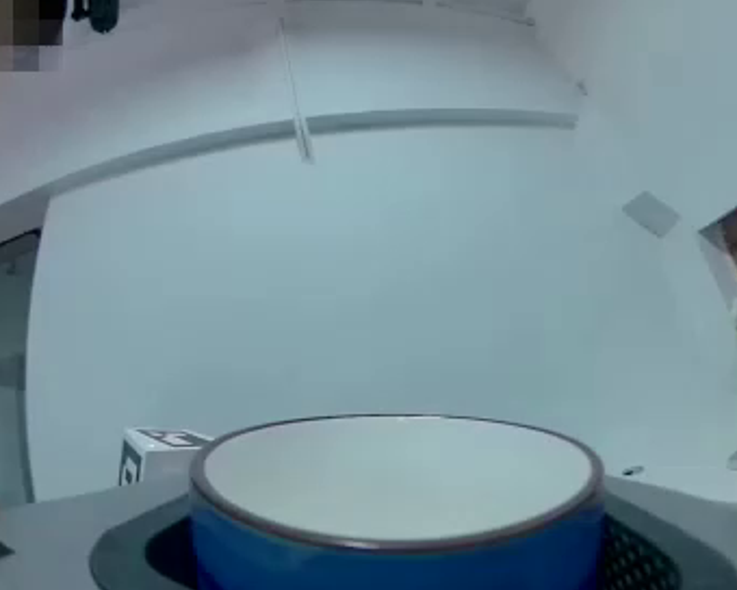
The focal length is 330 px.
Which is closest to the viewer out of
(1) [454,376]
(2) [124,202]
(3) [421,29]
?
(1) [454,376]

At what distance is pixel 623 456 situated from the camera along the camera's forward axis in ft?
2.490

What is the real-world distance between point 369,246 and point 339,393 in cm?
42.8

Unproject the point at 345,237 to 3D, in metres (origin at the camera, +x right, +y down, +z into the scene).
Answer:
(-0.069, -0.171, 0.965)

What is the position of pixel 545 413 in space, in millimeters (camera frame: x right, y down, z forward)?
(491, 336, 807)

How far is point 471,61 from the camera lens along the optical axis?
1.247 m

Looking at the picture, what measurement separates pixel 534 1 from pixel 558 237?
1.555 metres

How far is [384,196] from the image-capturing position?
3.360 feet

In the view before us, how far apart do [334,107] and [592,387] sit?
127.5 cm

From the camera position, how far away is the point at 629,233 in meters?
1.043

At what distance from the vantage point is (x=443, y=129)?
1.154m

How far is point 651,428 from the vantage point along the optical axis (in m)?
0.786

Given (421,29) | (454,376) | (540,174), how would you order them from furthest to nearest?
1. (421,29)
2. (540,174)
3. (454,376)

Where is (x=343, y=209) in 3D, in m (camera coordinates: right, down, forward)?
(-0.080, -0.266, 1.000)

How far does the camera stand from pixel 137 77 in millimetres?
1121

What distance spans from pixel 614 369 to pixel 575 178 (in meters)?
0.764

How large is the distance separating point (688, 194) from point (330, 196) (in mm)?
1376

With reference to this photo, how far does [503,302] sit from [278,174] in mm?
824

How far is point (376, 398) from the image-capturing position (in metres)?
0.813

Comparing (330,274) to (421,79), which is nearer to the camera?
(330,274)

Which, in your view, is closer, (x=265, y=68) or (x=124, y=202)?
(x=124, y=202)

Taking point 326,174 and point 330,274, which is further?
point 326,174

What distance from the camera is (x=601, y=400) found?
820mm
